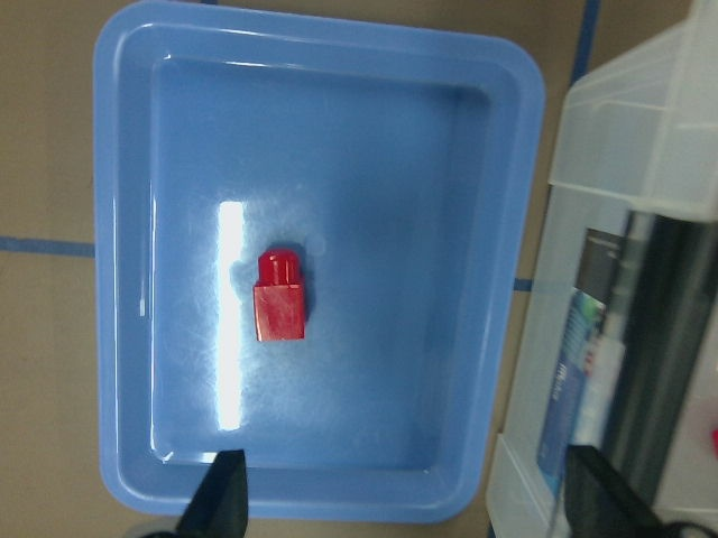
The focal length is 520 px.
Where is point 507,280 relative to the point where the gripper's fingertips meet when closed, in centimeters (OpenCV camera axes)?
(7.8, -5.0, 16.5)

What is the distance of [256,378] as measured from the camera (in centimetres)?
37.5

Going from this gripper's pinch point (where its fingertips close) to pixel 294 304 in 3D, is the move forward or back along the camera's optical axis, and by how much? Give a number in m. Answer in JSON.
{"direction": "forward", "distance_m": 0.169}

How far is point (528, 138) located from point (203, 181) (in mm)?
206

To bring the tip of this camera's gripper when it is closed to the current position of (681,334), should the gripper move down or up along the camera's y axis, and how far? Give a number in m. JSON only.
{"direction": "up", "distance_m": 0.034}

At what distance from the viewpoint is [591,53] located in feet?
1.097

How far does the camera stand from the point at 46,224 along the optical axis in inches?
13.42

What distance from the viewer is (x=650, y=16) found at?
1.095ft

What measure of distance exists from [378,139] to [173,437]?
0.870ft

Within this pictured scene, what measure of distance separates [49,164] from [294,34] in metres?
0.177

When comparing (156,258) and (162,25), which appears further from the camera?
(156,258)

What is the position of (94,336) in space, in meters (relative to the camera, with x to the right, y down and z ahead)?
(-0.189, 0.048, 0.364)

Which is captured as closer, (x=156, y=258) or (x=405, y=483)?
(x=156, y=258)

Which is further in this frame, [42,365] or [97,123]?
[42,365]

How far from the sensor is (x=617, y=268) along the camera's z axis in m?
0.207

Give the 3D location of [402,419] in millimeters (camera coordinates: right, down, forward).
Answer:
(29, 115, 392)

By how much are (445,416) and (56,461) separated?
29.5 centimetres

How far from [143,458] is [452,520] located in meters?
0.239

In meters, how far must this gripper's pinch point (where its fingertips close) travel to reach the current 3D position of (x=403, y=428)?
0.243

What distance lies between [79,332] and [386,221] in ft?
0.753

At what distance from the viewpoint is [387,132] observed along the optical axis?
1.119 feet

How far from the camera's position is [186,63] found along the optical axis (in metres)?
0.319

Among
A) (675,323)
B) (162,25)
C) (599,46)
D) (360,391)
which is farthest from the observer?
(360,391)

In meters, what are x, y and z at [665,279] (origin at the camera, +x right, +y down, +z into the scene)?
(0.113, 0.004, 0.194)

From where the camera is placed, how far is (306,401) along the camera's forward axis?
15.08 inches

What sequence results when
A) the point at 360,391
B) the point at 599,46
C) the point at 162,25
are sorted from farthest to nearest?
the point at 360,391 → the point at 599,46 → the point at 162,25

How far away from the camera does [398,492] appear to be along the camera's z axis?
0.381m
